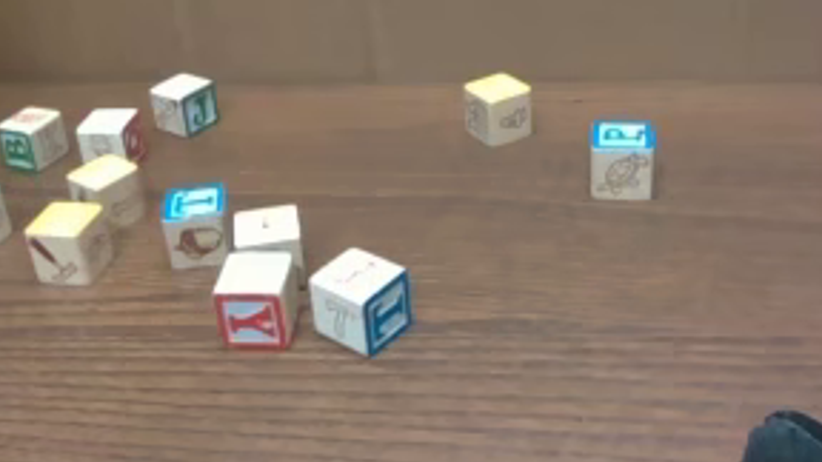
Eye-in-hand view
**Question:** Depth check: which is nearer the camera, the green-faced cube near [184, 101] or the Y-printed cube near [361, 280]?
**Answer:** The Y-printed cube

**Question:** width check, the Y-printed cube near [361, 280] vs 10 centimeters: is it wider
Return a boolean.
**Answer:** False

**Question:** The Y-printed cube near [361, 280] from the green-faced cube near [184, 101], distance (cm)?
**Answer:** About 24.5 centimeters

